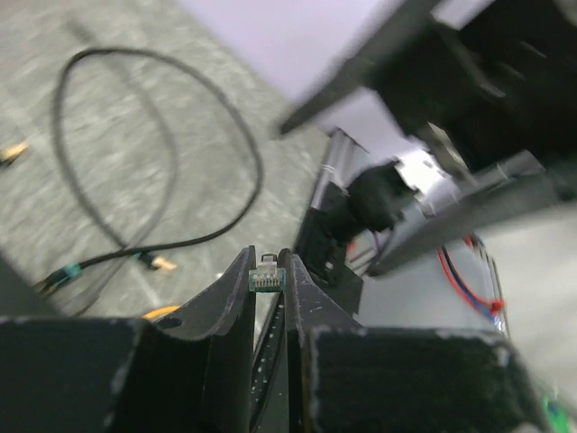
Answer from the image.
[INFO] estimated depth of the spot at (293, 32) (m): 0.659
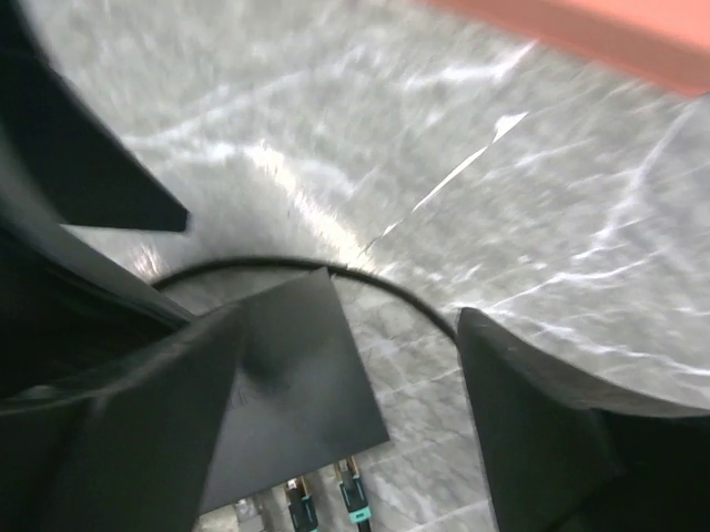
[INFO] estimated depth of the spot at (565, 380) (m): 0.084
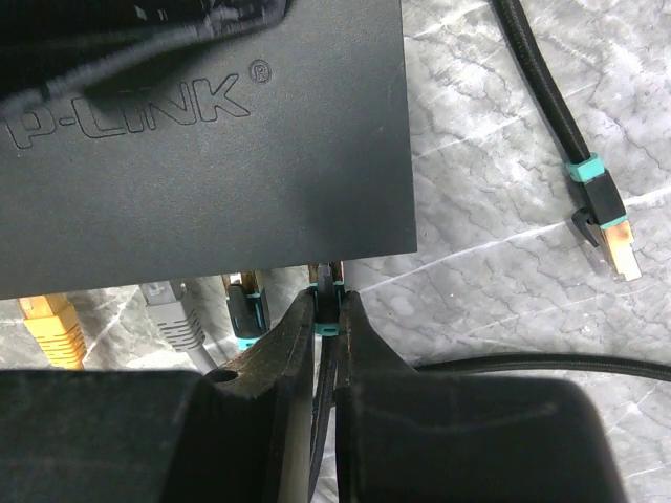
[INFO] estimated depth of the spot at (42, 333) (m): 0.147
